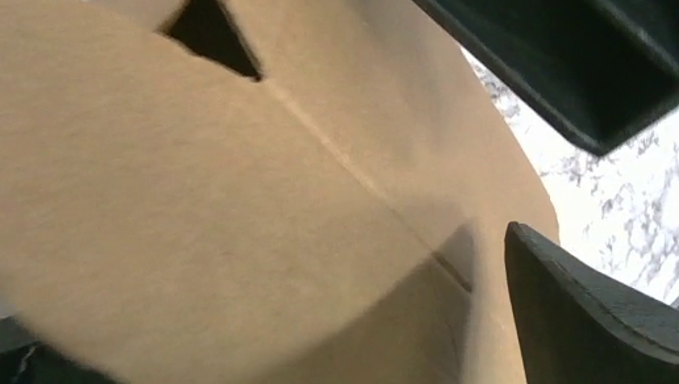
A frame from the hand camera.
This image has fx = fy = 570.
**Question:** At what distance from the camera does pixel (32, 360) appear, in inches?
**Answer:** 3 inches from the camera.

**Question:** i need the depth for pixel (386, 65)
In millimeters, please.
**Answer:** Maybe 133 millimeters.

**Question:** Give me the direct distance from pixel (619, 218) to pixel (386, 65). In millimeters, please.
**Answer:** About 429 millimeters, straight-line.

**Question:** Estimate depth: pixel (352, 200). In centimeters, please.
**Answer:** Depth: 11 centimeters.

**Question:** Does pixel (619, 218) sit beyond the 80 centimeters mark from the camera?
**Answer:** nope

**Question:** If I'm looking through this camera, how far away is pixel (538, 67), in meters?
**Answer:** Approximately 0.11 meters.

